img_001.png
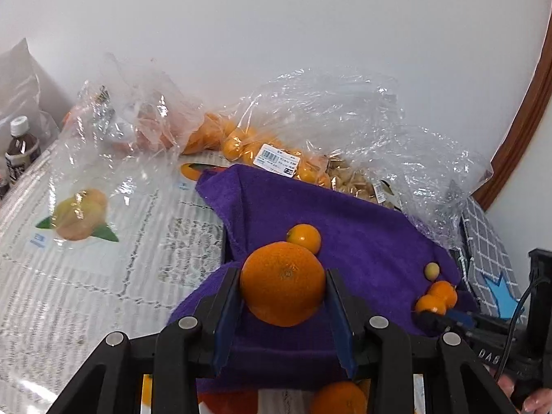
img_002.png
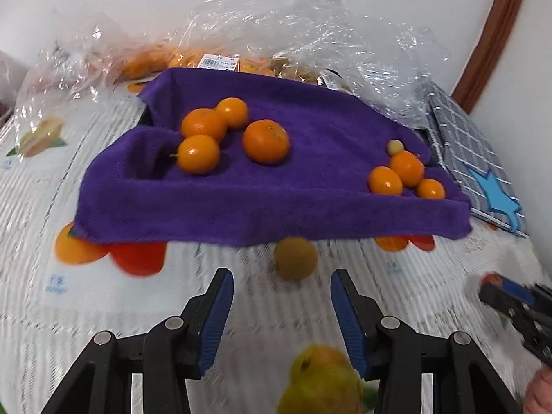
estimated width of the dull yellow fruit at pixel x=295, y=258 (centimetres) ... 2.7
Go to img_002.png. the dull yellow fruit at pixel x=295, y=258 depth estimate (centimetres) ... 14.9
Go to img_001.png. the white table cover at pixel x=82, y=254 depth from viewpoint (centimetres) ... 15.6
